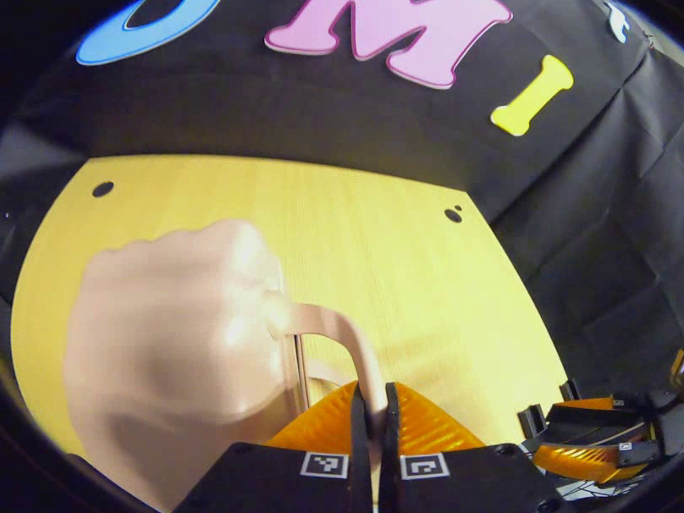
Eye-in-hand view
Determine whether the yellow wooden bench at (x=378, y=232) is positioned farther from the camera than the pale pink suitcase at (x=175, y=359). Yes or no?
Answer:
Yes
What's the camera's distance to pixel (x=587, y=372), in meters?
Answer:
0.57 meters
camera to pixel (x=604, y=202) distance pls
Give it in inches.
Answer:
18 inches
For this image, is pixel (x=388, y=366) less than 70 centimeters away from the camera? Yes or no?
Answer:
Yes
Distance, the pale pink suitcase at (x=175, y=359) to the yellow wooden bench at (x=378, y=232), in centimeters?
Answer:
45 centimeters
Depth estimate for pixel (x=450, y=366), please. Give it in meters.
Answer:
0.37 meters
